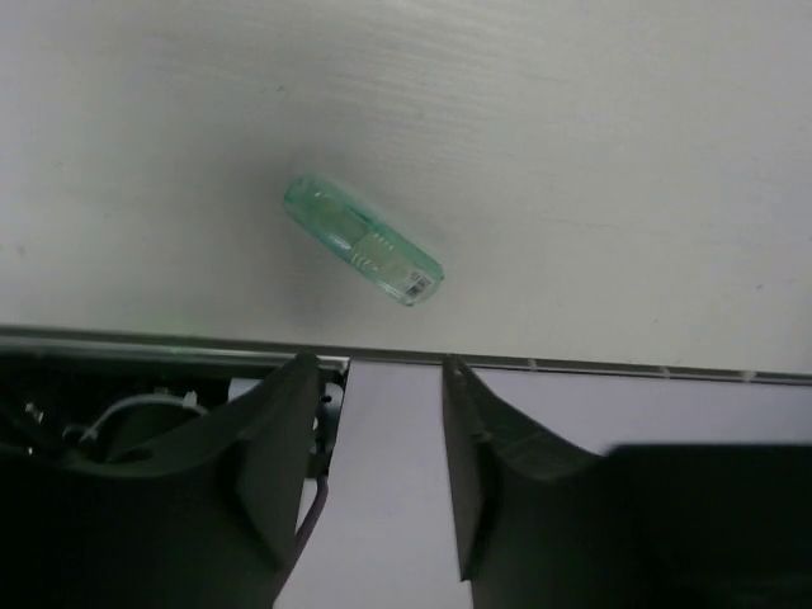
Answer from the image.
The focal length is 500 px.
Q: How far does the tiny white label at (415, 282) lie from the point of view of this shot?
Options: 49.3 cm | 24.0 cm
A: 24.0 cm
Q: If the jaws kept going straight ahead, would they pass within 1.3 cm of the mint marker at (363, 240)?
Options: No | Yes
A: No
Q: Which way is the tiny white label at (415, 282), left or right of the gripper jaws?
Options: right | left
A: right
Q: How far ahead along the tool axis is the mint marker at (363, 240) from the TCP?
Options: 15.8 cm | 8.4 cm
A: 8.4 cm
